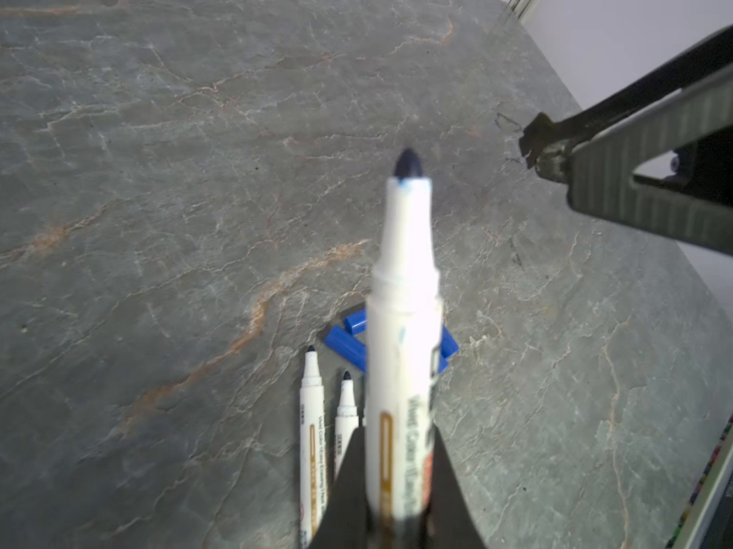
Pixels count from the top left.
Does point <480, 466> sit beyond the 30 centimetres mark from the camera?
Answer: no
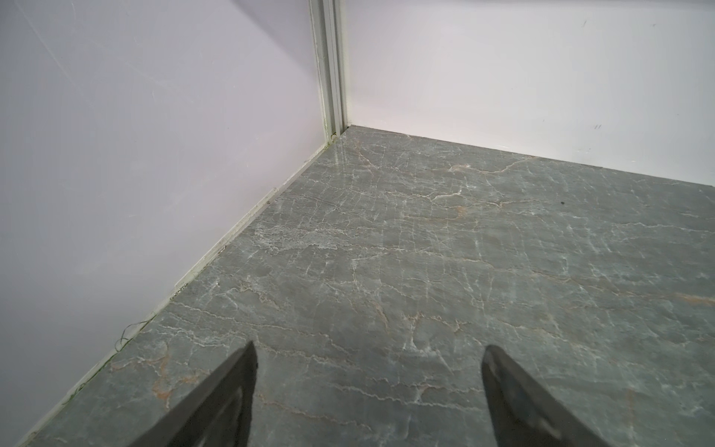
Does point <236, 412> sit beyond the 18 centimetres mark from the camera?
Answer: no
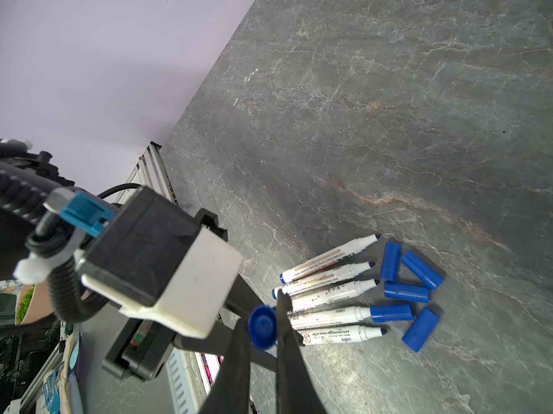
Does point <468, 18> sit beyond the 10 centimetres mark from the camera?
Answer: yes
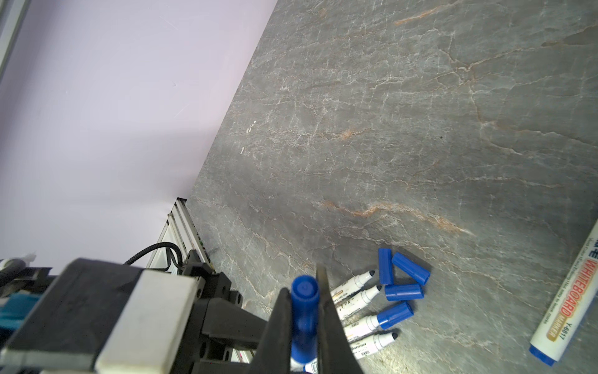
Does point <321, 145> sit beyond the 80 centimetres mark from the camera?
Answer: no
